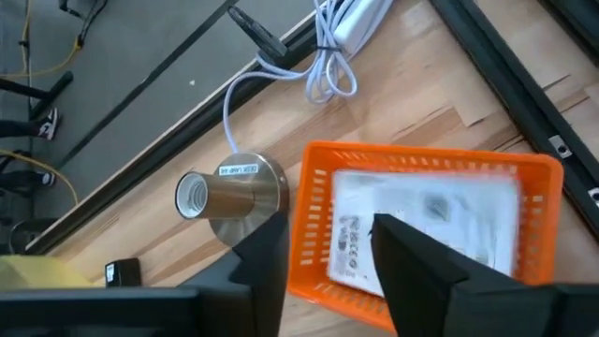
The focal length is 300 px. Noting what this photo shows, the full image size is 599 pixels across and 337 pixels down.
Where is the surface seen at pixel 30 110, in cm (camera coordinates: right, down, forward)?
(-287.9, -62.9, 315.8)

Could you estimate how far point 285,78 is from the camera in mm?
303

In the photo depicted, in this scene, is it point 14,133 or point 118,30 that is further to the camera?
point 14,133

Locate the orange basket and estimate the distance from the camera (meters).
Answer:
(537, 202), 0.169 meters

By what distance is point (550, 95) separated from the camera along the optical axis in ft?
0.683

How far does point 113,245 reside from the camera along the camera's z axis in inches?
17.80

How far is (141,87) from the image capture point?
2.164 metres

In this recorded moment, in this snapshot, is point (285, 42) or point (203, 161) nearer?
point (285, 42)

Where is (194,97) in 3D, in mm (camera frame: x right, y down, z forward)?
(-665, -441, 1833)

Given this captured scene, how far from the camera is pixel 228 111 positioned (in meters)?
0.356

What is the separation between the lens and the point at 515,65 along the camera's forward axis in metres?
0.214

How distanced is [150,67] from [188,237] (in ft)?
7.072

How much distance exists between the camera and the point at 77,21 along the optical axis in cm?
281.1

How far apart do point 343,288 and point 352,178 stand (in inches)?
3.35

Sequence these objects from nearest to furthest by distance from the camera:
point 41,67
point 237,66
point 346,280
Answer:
point 346,280, point 237,66, point 41,67

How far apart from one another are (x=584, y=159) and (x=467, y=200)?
74 millimetres

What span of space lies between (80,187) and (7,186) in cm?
97.3

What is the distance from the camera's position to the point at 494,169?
18.1cm

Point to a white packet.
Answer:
(426,229)
